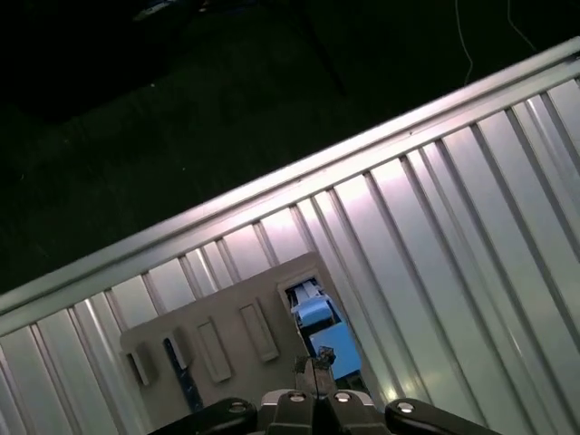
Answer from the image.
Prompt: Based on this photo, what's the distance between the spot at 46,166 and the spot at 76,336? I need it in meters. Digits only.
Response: 1.040

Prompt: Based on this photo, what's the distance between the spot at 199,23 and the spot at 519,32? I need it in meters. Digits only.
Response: 1.077

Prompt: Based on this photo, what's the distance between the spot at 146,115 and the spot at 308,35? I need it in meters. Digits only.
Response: 0.595

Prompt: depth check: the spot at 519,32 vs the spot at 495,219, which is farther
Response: spot at 519,32

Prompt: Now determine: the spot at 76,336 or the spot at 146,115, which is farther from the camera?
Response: spot at 146,115

